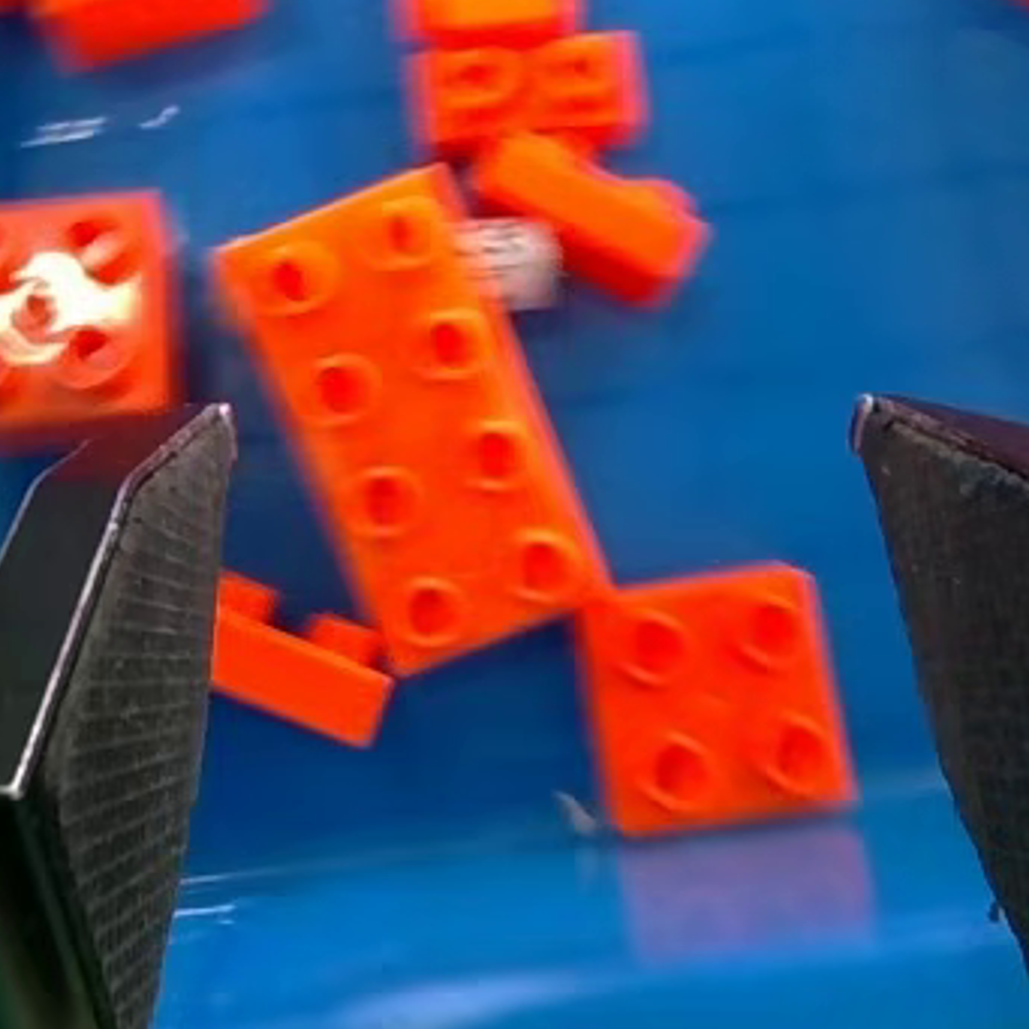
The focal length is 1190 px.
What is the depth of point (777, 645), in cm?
14.8
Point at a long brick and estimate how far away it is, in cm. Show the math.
Location: (404, 413)
Endpoints: (323, 208), (502, 639)
Apparent size = √((502 − 323)² + (639 − 208)²) = 467 px
Real size ≈ 5.9 cm
Depth = focal length × real size ÷ apparent size = 1190 × 5.9 ÷ 467 = 15.0 cm
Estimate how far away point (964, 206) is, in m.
0.18
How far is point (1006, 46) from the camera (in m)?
0.18
